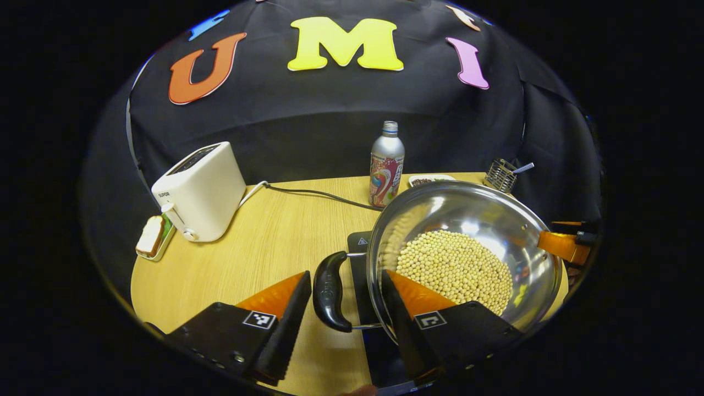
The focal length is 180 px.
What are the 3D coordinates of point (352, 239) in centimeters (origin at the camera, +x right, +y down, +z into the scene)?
(0.3, 6.0, 24.1)

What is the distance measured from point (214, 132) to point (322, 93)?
351mm

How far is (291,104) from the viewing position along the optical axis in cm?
39.7

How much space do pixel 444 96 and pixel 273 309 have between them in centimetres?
68.6

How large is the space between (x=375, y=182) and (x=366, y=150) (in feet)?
0.868

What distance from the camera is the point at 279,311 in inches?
2.82

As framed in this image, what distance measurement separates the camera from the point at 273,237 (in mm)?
276

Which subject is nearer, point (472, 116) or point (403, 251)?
point (403, 251)

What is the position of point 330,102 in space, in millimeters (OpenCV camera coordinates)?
(-55, -315, 416)

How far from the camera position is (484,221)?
193 millimetres

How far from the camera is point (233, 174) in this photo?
1.092 feet

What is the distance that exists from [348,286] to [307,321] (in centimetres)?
7.7

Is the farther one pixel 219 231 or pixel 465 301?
pixel 219 231

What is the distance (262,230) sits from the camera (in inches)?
11.34

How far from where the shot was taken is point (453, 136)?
51.7cm

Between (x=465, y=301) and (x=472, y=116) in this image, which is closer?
(x=465, y=301)

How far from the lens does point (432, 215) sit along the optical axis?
0.206m
